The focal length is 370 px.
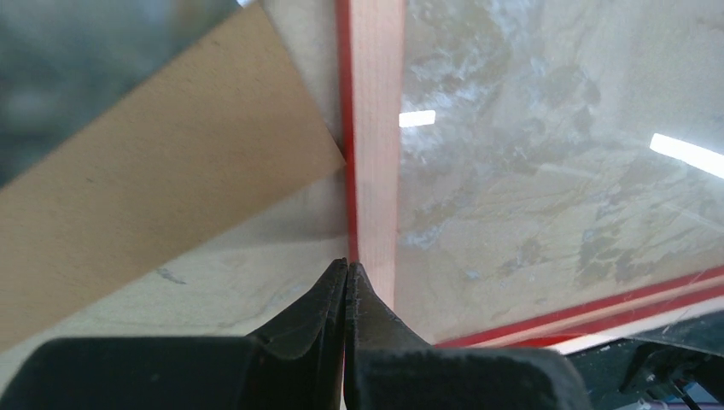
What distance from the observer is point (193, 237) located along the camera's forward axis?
142mm

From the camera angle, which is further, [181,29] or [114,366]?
[181,29]

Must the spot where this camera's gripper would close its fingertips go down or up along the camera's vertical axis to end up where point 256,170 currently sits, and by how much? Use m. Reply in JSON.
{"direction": "up", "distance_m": 0.038}

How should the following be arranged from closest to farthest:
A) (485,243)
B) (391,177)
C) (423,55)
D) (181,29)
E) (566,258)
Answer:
(181,29), (423,55), (391,177), (485,243), (566,258)

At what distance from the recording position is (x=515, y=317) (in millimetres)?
241

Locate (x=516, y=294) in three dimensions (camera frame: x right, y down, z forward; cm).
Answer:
(9.3, 5.3, 22.7)

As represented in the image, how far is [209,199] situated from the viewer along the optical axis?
0.135 meters

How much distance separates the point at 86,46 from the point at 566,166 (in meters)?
0.194

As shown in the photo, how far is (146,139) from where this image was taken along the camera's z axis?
0.384ft

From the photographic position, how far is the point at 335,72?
0.410 ft

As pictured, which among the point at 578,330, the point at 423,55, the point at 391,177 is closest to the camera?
the point at 423,55

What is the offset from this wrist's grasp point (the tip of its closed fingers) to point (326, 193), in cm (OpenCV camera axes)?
(-0.9, -3.0, 0.2)

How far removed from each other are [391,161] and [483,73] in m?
0.049

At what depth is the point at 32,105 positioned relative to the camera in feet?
0.339

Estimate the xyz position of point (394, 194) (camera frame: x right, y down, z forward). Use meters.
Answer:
(0.011, -0.006, 0.159)

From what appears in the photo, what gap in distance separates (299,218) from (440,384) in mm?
127

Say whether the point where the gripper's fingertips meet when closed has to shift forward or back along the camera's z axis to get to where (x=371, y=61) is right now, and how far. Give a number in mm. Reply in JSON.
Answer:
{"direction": "back", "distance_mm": 25}

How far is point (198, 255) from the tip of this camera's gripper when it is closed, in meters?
0.061

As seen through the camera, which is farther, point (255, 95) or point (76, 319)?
point (76, 319)

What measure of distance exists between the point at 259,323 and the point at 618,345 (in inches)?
12.13

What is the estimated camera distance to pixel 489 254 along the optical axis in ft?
0.655

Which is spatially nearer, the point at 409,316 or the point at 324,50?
the point at 324,50

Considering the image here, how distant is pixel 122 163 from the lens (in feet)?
0.390

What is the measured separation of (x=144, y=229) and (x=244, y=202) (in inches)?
1.45

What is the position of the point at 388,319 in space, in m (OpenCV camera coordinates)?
(0.005, 0.027, 0.088)

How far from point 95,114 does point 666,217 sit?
29.6cm

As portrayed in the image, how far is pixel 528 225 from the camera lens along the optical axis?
0.195 metres
